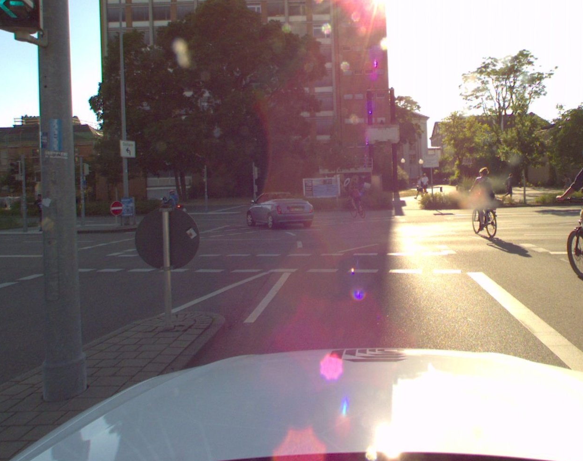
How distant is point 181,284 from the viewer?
751 cm

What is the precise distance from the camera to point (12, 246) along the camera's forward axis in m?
16.0

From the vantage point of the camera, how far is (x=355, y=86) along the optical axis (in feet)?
217

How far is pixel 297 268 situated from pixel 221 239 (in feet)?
21.2

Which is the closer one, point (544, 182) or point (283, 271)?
point (283, 271)

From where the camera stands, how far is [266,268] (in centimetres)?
837

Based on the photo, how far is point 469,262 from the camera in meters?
7.58

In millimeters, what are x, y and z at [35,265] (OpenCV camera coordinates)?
(-5357, 664, 10889)

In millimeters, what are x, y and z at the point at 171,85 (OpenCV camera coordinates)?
(-10352, -12725, 41302)

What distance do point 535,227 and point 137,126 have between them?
35651mm

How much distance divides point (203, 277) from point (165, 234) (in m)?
3.26

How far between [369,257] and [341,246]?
1921 millimetres

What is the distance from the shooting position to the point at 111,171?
1502 inches

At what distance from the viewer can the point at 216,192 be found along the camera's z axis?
5756 centimetres

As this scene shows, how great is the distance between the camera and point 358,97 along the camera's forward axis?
68.1 meters

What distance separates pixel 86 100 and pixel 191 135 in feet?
36.4

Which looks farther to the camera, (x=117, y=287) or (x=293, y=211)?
(x=293, y=211)

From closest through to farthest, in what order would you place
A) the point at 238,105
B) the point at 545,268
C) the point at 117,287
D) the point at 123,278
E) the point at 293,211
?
1. the point at 545,268
2. the point at 117,287
3. the point at 123,278
4. the point at 293,211
5. the point at 238,105

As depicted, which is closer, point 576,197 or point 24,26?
point 24,26

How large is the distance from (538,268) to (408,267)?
2019 millimetres

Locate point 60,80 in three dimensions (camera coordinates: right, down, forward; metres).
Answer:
(-1.53, -1.00, 3.26)

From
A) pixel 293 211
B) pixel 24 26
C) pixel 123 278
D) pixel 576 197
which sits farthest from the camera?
pixel 293 211

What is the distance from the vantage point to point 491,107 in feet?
191
